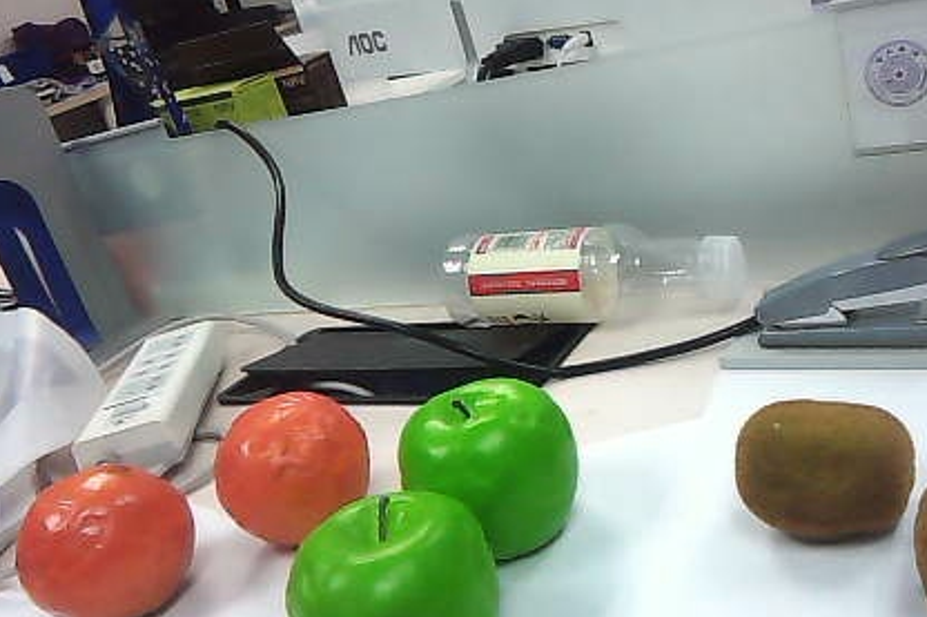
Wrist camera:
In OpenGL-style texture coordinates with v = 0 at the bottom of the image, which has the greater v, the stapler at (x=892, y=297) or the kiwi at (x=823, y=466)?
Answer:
The stapler
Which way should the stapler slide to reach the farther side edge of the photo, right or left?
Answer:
Left
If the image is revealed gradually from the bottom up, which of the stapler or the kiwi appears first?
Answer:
The kiwi
